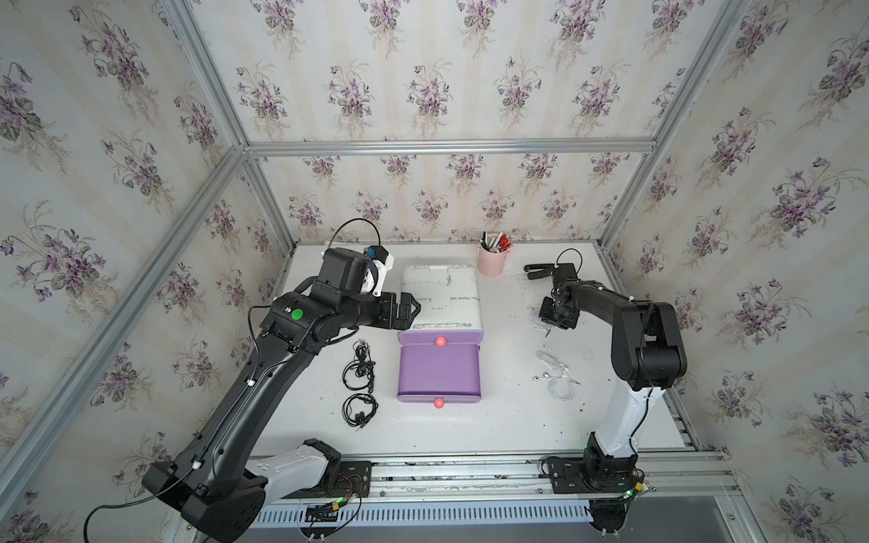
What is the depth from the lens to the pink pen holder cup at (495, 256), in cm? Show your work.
Physical size: about 14.5 cm
Edge pixels: (495, 234), (495, 277)
Size in pixels = 277 - 234 = 43 px
Focal length: about 330 px
Distance from the camera = focal length * physical size / size in pixels = 330 * 14.5 / 43 = 111.3 cm
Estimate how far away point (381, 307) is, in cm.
58.8
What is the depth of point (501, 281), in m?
1.131
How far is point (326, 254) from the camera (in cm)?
48.5
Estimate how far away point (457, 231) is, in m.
1.252
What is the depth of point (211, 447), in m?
0.376
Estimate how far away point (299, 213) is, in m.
1.164
